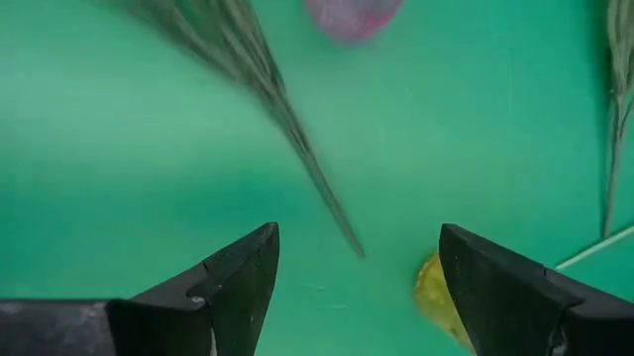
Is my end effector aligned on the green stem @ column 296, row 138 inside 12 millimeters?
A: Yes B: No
B
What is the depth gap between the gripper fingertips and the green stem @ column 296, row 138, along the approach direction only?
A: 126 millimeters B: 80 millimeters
A
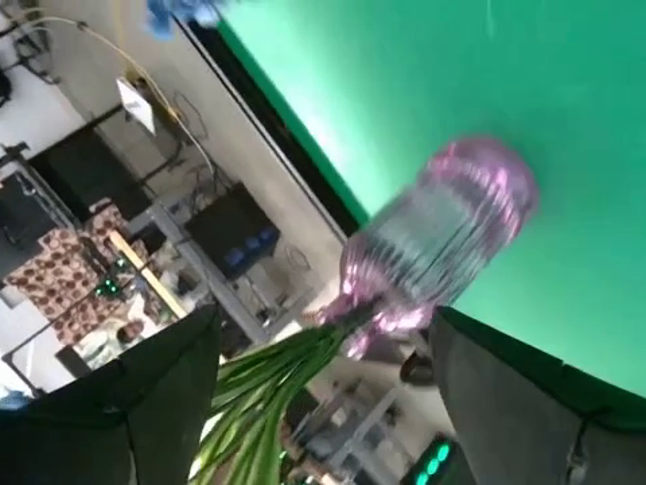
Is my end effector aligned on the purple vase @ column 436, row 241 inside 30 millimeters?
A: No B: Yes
A
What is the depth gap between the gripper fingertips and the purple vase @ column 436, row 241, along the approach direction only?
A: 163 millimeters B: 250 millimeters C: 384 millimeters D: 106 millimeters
D
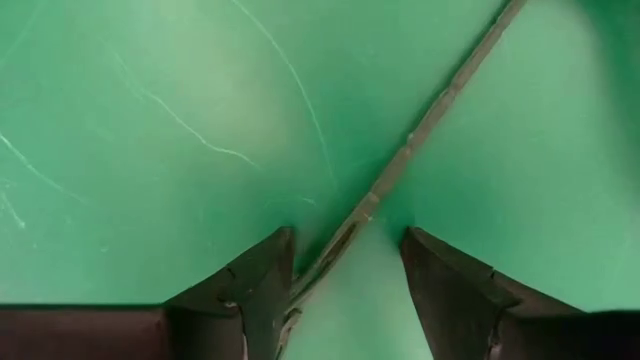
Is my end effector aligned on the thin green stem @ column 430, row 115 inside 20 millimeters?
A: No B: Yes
A
